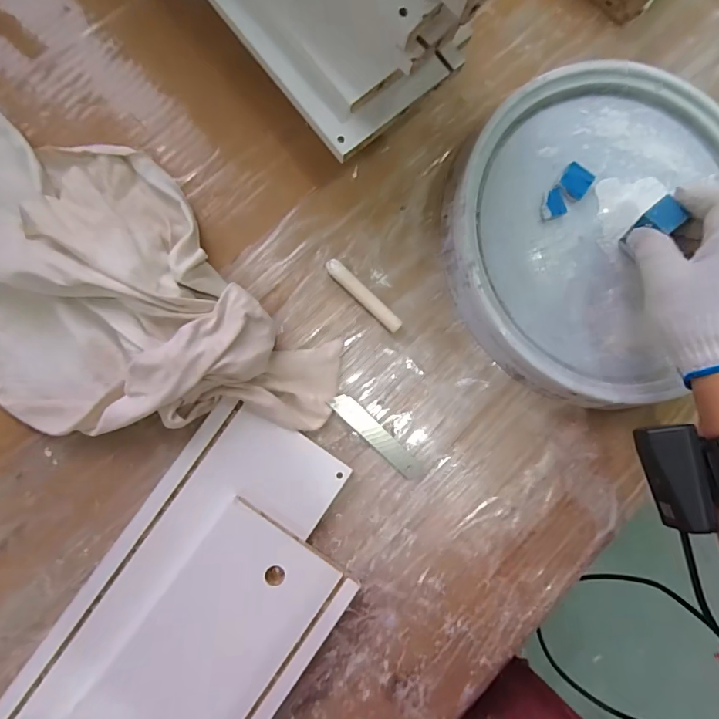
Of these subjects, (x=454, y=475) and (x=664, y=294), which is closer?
(x=664, y=294)

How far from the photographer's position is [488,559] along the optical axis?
1.280ft

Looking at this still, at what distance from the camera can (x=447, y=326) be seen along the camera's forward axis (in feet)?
1.314

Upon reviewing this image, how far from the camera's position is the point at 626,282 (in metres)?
0.399

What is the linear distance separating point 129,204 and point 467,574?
0.414 m

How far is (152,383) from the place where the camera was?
32.2 centimetres

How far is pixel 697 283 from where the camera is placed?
12.43 inches

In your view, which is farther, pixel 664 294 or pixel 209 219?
pixel 209 219

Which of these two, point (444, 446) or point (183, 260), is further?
point (444, 446)

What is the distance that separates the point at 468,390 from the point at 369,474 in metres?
0.114

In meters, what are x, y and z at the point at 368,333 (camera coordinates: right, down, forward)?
(0.008, -0.022, 0.391)

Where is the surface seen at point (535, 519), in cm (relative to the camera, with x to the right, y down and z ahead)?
(15.4, 14.1, 39.9)

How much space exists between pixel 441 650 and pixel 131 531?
0.885ft

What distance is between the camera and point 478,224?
38.8 cm

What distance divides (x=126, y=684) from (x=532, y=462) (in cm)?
36.6

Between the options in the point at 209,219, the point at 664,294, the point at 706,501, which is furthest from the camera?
the point at 209,219

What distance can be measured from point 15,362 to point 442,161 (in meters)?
0.388

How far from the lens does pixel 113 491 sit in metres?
0.363

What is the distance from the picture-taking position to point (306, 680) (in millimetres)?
365

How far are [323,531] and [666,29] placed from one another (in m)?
0.568

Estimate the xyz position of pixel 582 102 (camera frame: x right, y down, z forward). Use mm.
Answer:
(201, -231, 409)

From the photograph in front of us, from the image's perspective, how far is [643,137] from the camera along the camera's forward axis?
41.0 cm

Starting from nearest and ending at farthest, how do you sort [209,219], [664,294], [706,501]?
[706,501]
[664,294]
[209,219]
